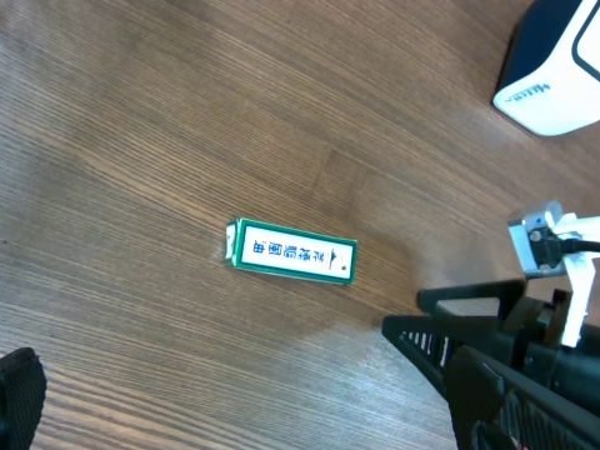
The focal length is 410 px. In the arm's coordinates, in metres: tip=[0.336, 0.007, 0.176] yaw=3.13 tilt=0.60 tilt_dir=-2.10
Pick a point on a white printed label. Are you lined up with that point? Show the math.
White printed label: at (280, 250)
Where the gripper would land if lowered straight down: (155, 290)
Gap right in the picture ≈ 0.080 m
Gap up in the picture ≈ 0.028 m
Picture right, in the arm's axes = (cos(yaw), sin(yaw)) = (cos(3.13), sin(3.13)) = (-1.000, 0.012)
Picture up, in the arm's axes = (-sin(yaw), cos(yaw)) = (-0.012, -1.000)
Move = gap right * picture right + gap up * picture up = 0.080 * (-1.000, 0.012) + 0.028 * (-0.012, -1.000) = (-0.080, -0.027) m
Goal = tip + move = (0.336, 0.007) + (-0.080, -0.027) = (0.256, -0.020) m
Length of the move = sqrt((-0.080)^2 + (-0.027)^2) = 0.084 m
Lined up (within 0.02 m)? 0.084 >= 0.02, so no
